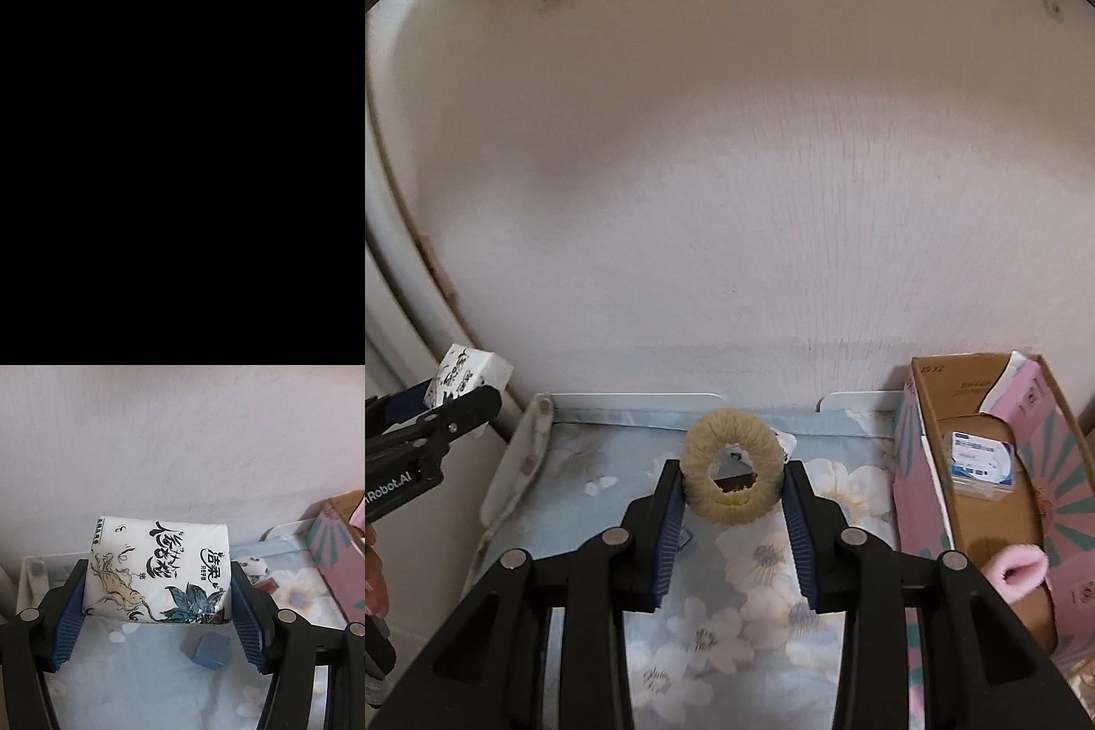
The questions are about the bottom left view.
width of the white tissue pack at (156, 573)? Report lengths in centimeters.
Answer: about 6.0 cm
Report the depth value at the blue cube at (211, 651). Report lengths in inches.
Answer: about 11.6 in
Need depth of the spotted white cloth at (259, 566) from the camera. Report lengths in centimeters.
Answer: about 40.1 cm
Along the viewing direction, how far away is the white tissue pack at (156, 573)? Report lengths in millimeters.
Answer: about 103 mm
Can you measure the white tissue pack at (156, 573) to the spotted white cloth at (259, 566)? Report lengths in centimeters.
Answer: about 35.0 cm
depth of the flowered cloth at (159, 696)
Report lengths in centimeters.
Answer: about 26.1 cm
